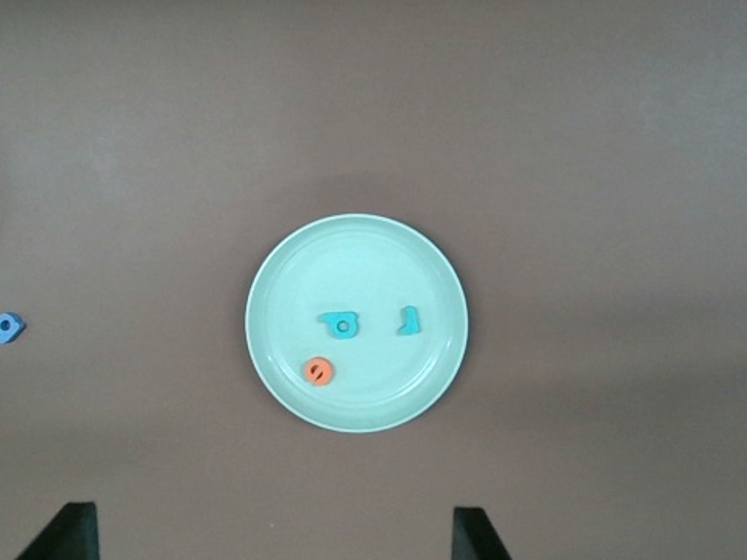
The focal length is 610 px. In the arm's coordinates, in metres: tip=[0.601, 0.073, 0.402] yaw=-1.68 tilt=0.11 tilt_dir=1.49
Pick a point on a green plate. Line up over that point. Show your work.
Green plate: pixel (359, 323)
Going straight down, the gripper lands at: (350, 313)
Error right in the image ≈ 0.008 m
Error up in the image ≈ -0.010 m
Image right, in the arm's axes = (cos(yaw), sin(yaw)) = (cos(-1.68), sin(-1.68)) = (-0.109, -0.994)
Image up, in the arm's axes = (-sin(yaw), cos(yaw)) = (0.994, -0.109)
Move = error right × image right + error up × image up = 0.008 × (-0.109, -0.994) + (-0.010) × (0.994, -0.109) = (-0.011, -0.007) m
Target = tip + move = (0.601, 0.073) + (-0.011, -0.007) = (0.590, 0.066) m
Distance to move = √((-0.011)² + (-0.007)²) = 0.013 m
Already lined up (within 0.02 m)? 0.013 < 0.02, so yes
